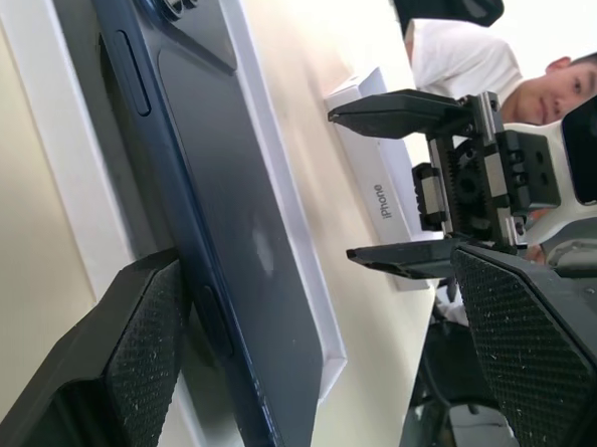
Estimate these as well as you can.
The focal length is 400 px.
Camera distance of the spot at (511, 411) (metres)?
0.076 metres.

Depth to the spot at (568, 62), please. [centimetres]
92.1 centimetres.

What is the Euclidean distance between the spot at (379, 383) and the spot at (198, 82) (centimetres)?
24.2 centimetres.

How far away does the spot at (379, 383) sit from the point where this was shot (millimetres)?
278 millimetres.

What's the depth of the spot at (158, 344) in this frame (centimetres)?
7.5 centimetres.

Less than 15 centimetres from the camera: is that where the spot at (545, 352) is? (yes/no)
Yes.

